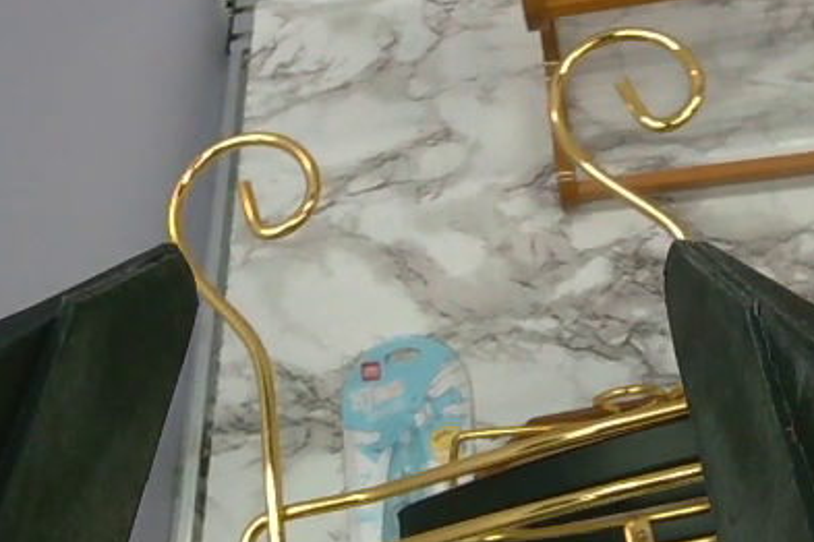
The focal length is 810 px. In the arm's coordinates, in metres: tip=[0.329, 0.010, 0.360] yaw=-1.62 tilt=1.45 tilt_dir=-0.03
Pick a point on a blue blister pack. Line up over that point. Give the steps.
Blue blister pack: pixel (407, 398)
Spot straight below the gripper: (584, 534)
Offset right in the picture ≈ -0.099 m
Offset up in the picture ≈ 0.080 m
Picture right, in the arm's axes = (cos(yaw), sin(yaw)) = (cos(-1.62), sin(-1.62)) = (-0.049, -0.999)
Picture up, in the arm's axes = (-sin(yaw), cos(yaw)) = (0.999, -0.049)
Move = offset right * picture right + offset up * picture up = -0.099 * (-0.049, -0.999) + 0.080 * (0.999, -0.049) = (0.085, 0.095) m
Target = tip + move = (0.329, 0.010) + (0.085, 0.095) = (0.414, 0.105) m
Distance to move = sqrt(0.085^2 + 0.095^2) = 0.127 m
Lined up already (within 0.02 m)? 0.127 >= 0.02, so no
